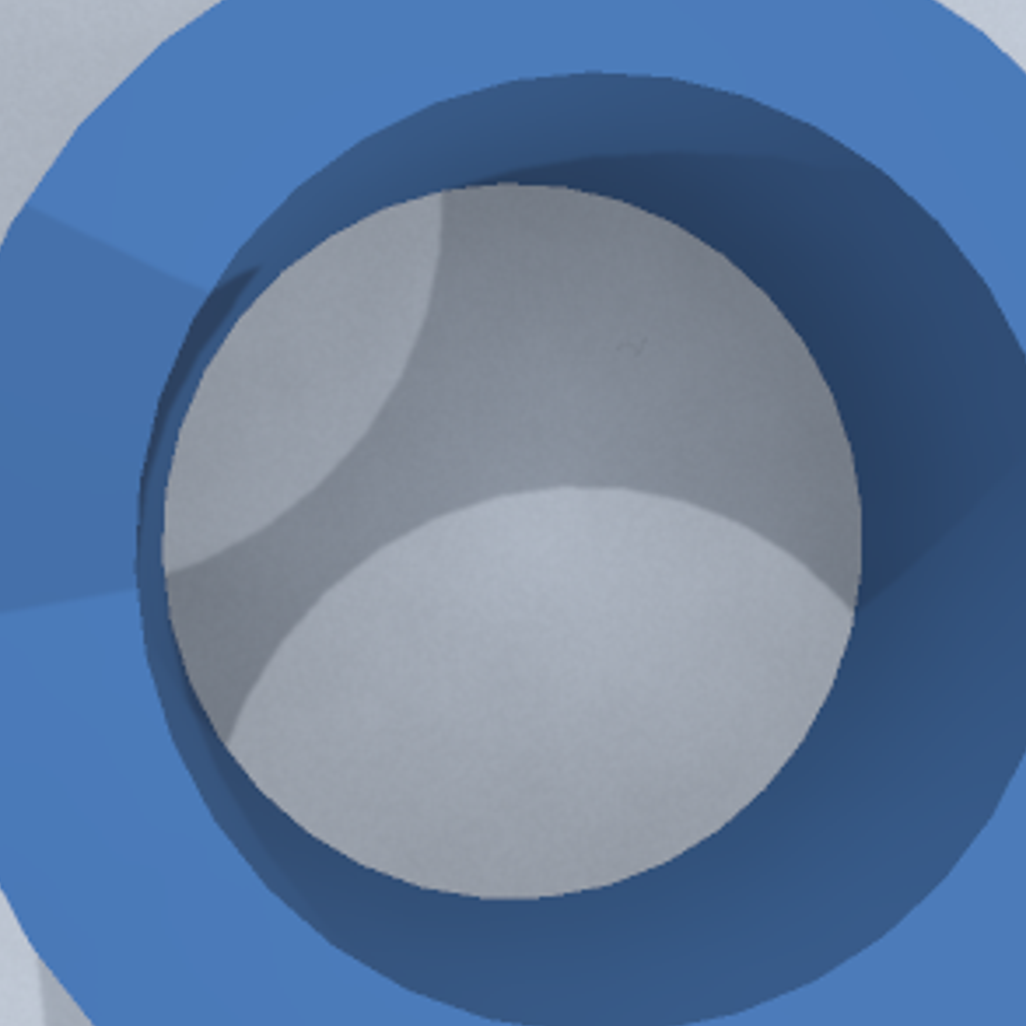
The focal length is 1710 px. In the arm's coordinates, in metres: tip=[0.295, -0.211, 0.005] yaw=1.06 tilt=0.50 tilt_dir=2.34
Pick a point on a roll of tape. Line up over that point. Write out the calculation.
Roll of tape: at (933, 733)
Going straight down, the gripper lands at: (407, 760)
Error right in the image ≈ 0.045 m
Error up in the image ≈ 0.003 m
Image right, in the arm's axes = (cos(yaw), sin(yaw)) = (cos(1.06), sin(1.06)) = (0.489, 0.872)
Image up, in the arm's axes = (-sin(yaw), cos(yaw)) = (-0.872, 0.489)
Move = error right × image right + error up × image up = 0.045 × (0.489, 0.872) + 0.003 × (-0.872, 0.489) = (0.019, 0.041) m
Goal = tip + move = (0.295, -0.211) + (0.019, 0.041) = (0.314, -0.170) m
Distance to move = √(0.019² + 0.041²) = 0.045 m
Lined up before moving (within 0.02 m)? 0.045 ≥ 0.02, so no
